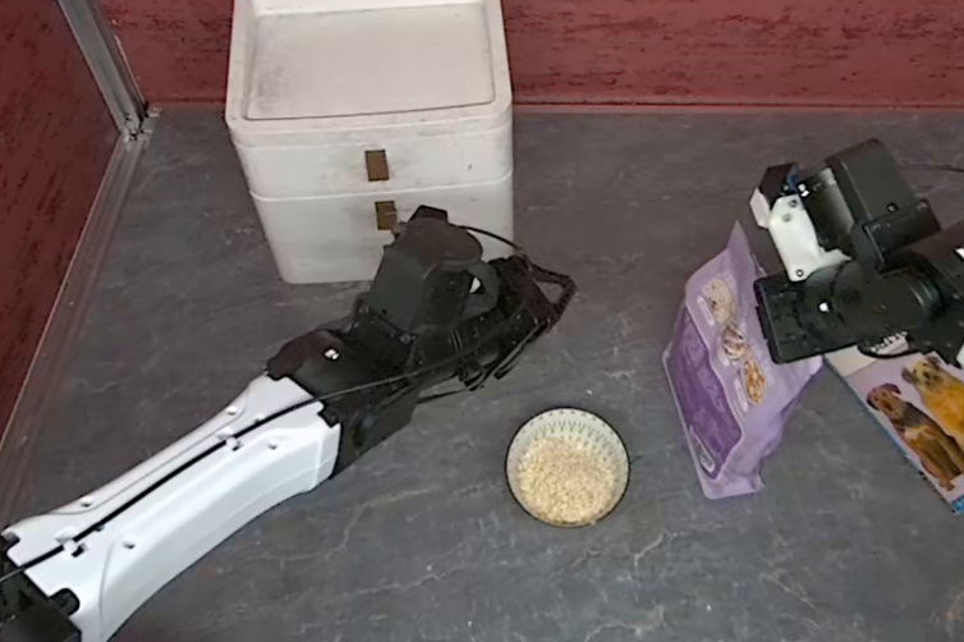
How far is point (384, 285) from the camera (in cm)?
61.3
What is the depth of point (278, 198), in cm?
94.2
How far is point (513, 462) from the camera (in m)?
0.871
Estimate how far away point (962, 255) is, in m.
0.529
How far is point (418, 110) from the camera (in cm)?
88.6
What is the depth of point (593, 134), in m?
1.216
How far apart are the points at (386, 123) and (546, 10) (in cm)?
34.9
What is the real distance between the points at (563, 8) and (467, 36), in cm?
21.2
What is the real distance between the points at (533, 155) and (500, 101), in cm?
29.7
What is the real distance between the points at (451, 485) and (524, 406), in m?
0.111
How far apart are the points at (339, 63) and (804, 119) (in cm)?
63.1
